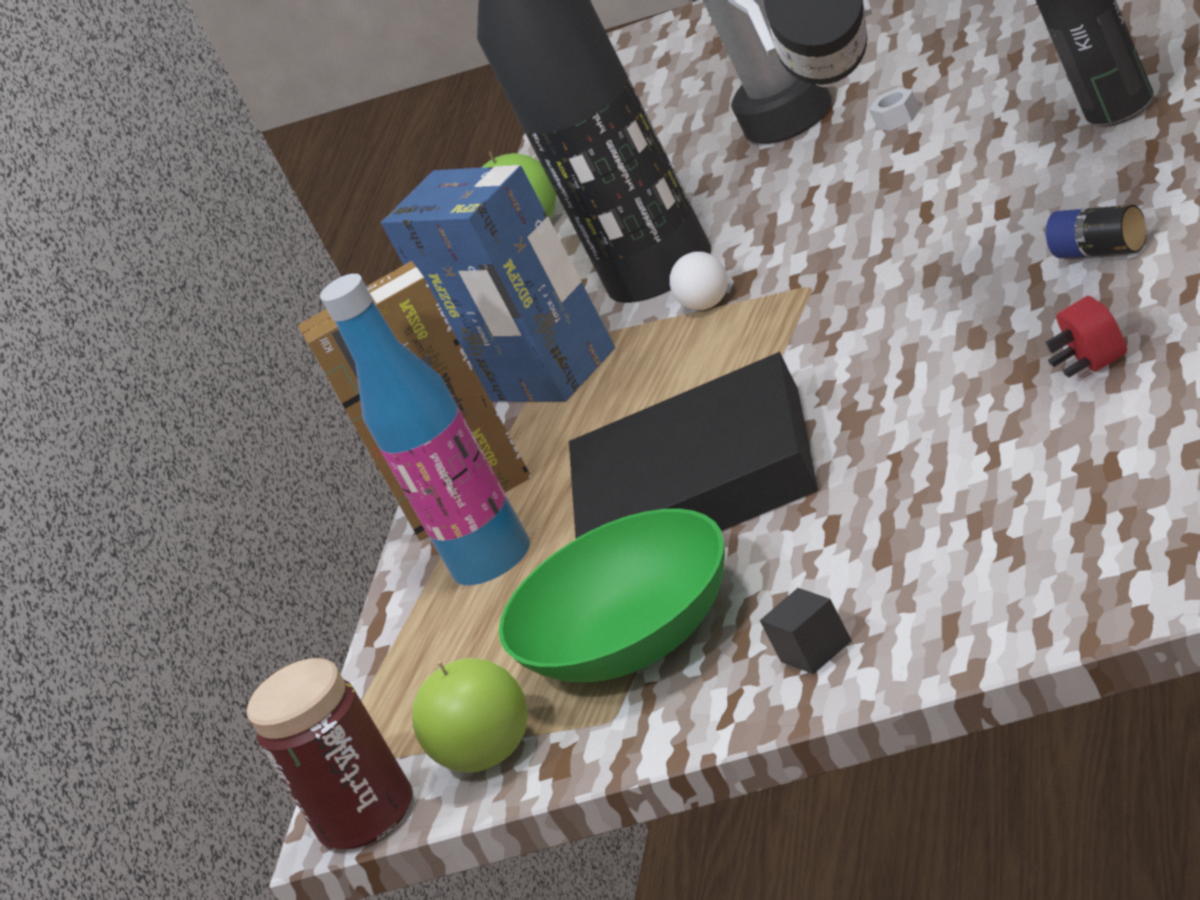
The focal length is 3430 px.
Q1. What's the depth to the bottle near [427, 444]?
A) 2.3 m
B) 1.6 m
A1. A

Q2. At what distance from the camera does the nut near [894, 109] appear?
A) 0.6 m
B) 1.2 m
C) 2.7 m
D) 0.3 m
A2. C

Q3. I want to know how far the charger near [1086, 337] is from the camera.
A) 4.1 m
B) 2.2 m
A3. B

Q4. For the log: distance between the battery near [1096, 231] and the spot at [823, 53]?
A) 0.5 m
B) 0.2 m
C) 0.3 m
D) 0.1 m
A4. C

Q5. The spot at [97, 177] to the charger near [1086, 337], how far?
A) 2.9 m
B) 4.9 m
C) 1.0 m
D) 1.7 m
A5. C

